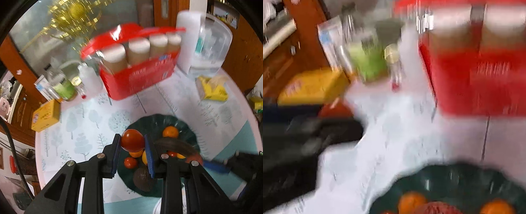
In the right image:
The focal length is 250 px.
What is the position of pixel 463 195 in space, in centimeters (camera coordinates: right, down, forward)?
(9.0, 11.6, 29.6)

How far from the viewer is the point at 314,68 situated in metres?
1.72

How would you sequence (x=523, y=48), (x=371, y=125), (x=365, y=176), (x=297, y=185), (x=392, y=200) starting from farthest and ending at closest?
1. (x=371, y=125)
2. (x=365, y=176)
3. (x=392, y=200)
4. (x=523, y=48)
5. (x=297, y=185)

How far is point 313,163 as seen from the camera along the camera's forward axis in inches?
3.65

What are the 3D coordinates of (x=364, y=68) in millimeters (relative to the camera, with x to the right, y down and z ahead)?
(-69, -89, 541)

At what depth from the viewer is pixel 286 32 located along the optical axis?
4.764 feet

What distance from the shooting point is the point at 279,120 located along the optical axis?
0.478ft

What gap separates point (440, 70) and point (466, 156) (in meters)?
0.14

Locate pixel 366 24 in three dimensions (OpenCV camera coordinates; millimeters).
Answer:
(-62, -178, 496)

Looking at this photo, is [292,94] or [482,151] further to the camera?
[292,94]

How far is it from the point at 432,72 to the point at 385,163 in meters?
0.16

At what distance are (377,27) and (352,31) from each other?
2.10 inches

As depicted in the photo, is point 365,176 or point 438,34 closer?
point 438,34

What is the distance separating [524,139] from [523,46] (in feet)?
0.50

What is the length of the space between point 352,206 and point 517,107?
0.30m

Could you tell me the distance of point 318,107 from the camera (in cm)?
16.8

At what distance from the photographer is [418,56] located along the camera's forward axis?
1.484ft

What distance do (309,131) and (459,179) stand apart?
0.25 metres

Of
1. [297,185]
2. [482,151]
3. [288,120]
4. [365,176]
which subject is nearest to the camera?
[297,185]

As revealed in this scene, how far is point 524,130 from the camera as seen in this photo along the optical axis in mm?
353

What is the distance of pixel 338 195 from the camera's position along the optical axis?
1.224 ft

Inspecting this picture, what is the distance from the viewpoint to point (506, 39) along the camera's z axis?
0.908ft

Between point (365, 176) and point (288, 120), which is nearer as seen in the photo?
point (288, 120)
